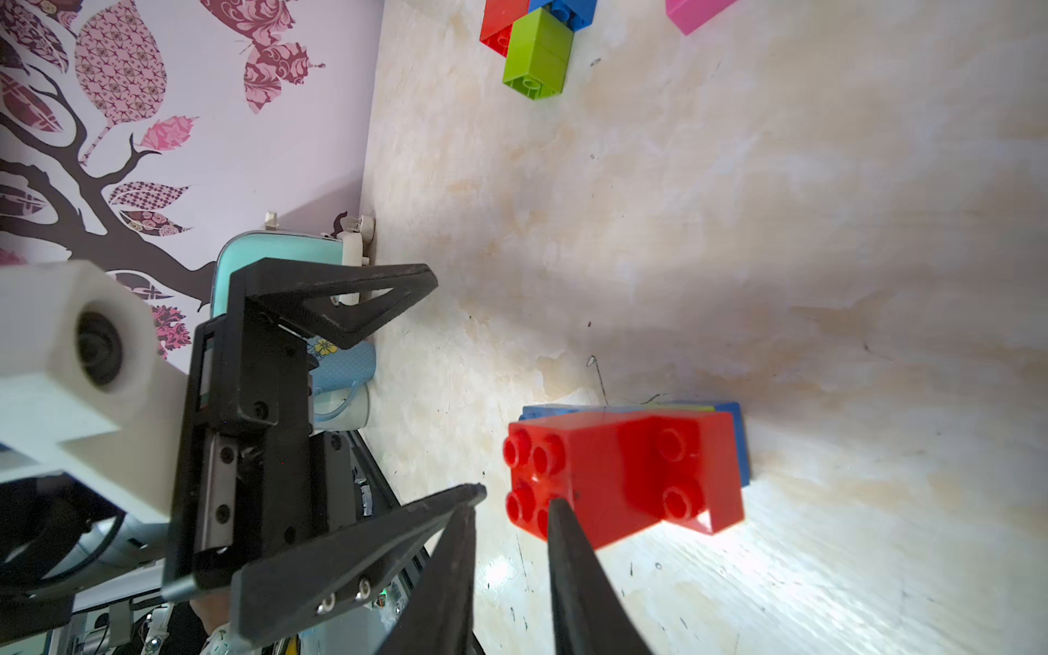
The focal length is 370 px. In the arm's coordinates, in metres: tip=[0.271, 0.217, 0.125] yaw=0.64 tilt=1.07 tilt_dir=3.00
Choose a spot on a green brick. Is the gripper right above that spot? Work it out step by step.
Green brick: at (540, 42)
Spot straight below the gripper: (716, 471)
Error right in the image: about -0.071 m
Error up in the image: about 0.243 m
Image right, in the arm's axes = (cos(yaw), sin(yaw)) = (cos(0.64), sin(0.64)) = (0.802, 0.597)
Image up, in the arm's axes = (-sin(yaw), cos(yaw)) = (-0.597, 0.802)
Move = error right * image right + error up * image up = -0.071 * (0.802, 0.597) + 0.243 * (-0.597, 0.802) = (-0.202, 0.152) m
Goal = tip + move = (0.271, 0.217) + (-0.202, 0.152) = (0.069, 0.369) m
Length of the move = sqrt((-0.202)^2 + 0.152^2) = 0.253 m
Lined up (within 0.02 m)? 0.253 >= 0.02, so no
